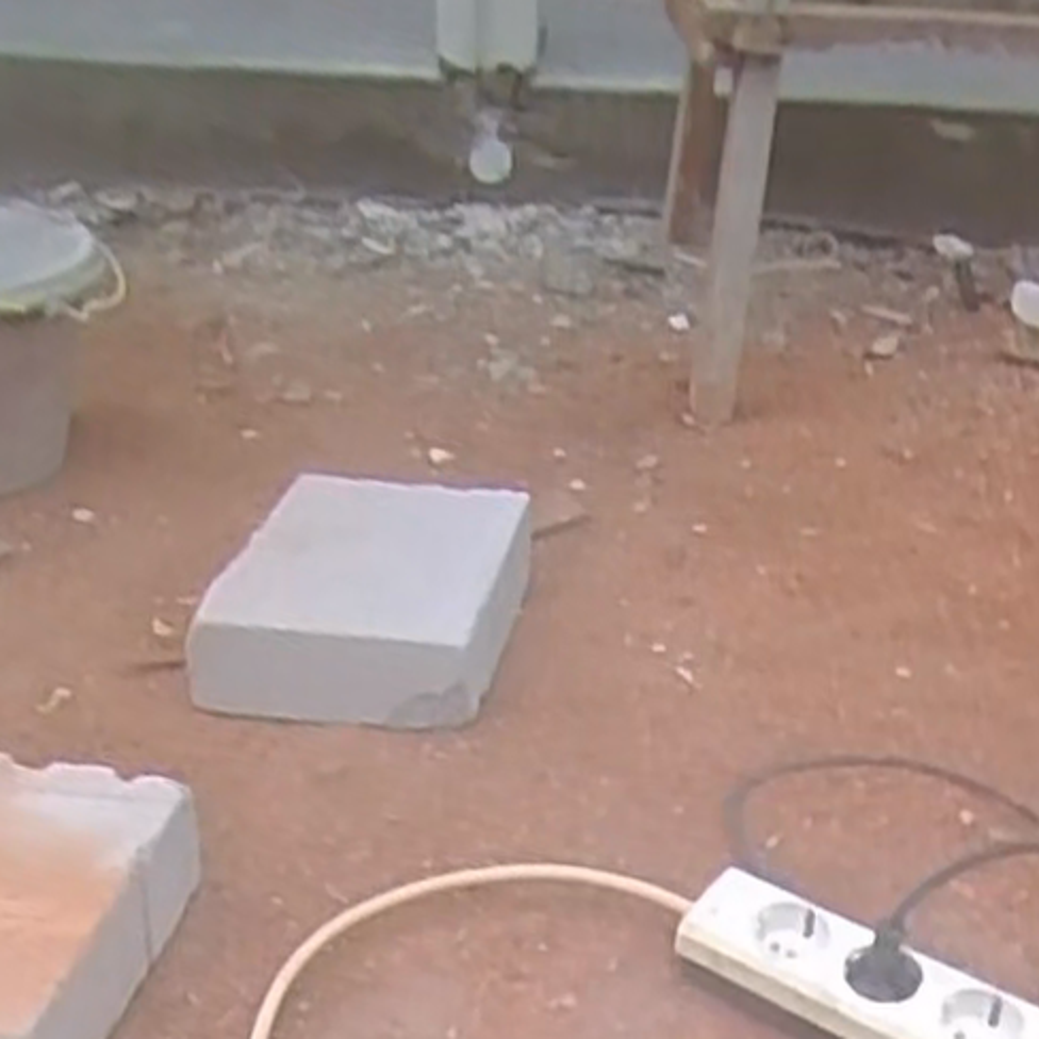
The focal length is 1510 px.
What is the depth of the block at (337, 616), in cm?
112.3
